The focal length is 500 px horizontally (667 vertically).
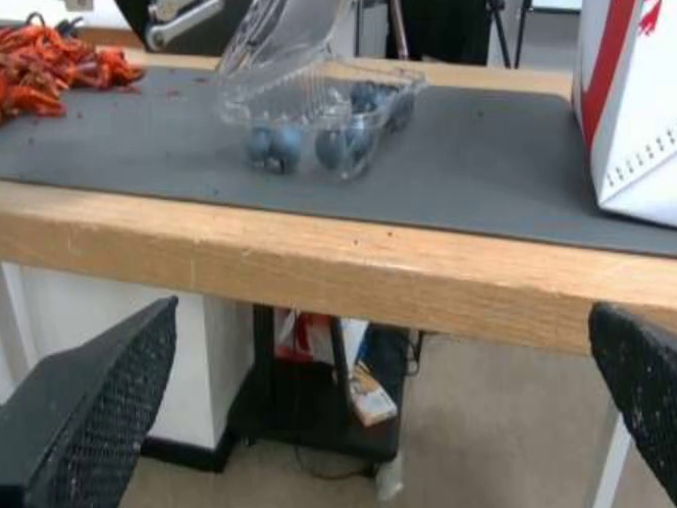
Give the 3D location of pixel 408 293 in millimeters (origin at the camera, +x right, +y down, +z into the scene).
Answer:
(31, 13, 216)

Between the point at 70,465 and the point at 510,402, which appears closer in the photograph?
the point at 70,465

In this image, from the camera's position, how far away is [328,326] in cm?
138.2

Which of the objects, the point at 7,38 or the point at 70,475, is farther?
the point at 7,38

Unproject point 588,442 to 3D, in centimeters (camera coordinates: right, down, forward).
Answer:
(69.6, 39.3, 135.3)

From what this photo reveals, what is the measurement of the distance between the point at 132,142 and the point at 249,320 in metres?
1.046

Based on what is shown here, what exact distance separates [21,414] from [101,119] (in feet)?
1.220

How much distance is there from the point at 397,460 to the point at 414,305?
3.432ft

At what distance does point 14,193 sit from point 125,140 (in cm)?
9.7

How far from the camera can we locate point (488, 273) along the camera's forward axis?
21.2 centimetres

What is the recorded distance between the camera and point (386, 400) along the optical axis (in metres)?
1.277

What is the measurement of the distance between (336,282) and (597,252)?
0.405ft

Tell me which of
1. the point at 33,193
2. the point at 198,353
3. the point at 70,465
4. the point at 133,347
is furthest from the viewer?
the point at 198,353

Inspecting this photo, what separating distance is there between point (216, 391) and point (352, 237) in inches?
40.96

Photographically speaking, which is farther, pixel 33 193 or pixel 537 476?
pixel 537 476

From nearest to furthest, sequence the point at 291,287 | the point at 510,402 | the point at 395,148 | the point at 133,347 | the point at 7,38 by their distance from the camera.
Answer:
the point at 133,347 → the point at 291,287 → the point at 395,148 → the point at 7,38 → the point at 510,402

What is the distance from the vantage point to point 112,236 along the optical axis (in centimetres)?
24.1

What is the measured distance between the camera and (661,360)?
9.5 centimetres

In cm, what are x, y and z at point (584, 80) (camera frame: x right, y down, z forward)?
(16.8, -8.8, 34.2)

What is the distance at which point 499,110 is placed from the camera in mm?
494

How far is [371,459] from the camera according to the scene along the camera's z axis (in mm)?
1177

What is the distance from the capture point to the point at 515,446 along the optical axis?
132.4 centimetres

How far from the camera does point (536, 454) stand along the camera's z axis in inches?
51.48
